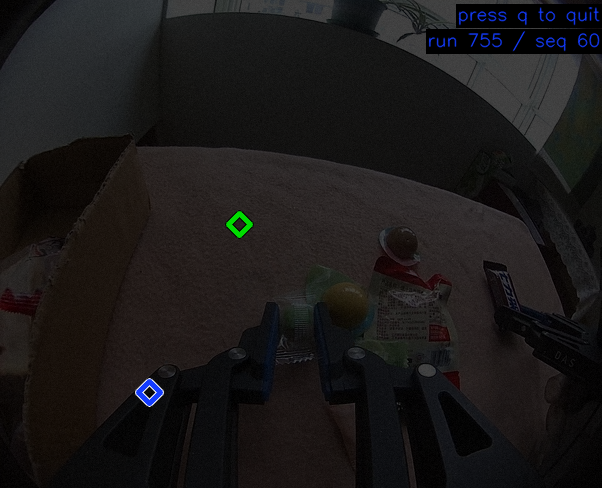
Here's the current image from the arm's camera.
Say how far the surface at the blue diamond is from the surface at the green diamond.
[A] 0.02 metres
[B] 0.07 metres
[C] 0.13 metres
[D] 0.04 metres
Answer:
[C] 0.13 metres
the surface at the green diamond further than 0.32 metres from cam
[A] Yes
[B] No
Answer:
[B] No
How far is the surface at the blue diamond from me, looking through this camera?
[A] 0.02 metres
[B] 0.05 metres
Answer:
[B] 0.05 metres
